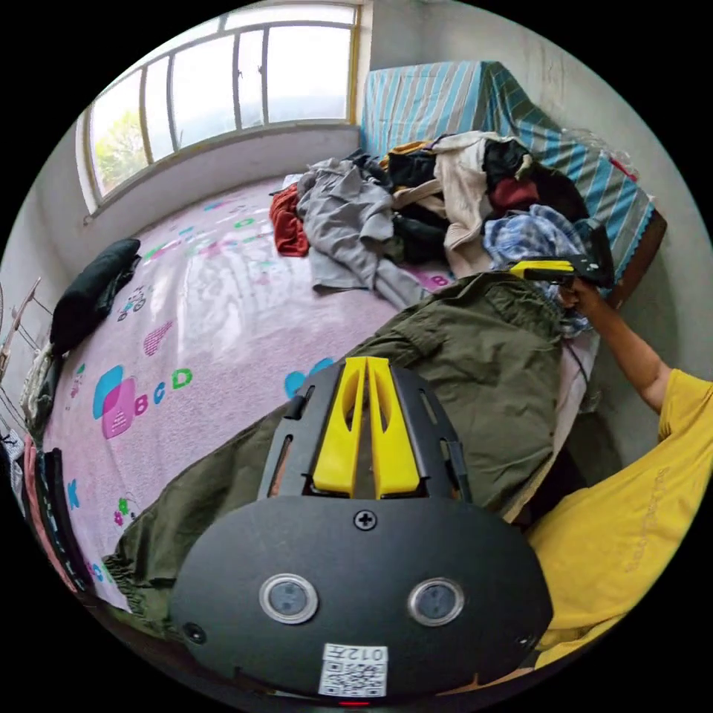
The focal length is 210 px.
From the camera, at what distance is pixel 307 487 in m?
0.062

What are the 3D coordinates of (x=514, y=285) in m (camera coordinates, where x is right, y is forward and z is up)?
(0.411, 0.440, 0.203)

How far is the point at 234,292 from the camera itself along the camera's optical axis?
0.493 metres

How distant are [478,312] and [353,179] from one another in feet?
1.967

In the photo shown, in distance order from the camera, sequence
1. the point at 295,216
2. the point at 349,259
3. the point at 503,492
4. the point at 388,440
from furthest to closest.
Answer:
1. the point at 295,216
2. the point at 349,259
3. the point at 503,492
4. the point at 388,440

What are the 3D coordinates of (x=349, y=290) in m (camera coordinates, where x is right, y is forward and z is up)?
(-0.021, 0.490, 0.176)

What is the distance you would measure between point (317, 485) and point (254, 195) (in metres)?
1.674

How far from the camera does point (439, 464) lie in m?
0.067

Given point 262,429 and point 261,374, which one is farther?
point 261,374

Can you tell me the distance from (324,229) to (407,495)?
0.634m

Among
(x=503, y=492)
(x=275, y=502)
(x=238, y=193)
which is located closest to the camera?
(x=275, y=502)

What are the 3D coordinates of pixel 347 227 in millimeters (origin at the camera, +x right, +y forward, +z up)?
(-31, 519, 379)

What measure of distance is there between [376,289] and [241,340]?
326 millimetres

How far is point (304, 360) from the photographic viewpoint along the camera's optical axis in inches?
15.05

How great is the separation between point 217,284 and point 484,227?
82.6 centimetres

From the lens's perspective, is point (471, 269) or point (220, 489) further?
point (471, 269)

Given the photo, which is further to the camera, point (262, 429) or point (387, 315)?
point (387, 315)

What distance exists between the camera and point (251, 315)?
1.461 ft

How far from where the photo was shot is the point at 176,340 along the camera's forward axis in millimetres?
399

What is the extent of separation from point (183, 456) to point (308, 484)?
36.7 centimetres

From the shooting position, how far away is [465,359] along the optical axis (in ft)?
1.120

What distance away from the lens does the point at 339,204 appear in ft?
1.774

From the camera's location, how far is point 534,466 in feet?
0.732
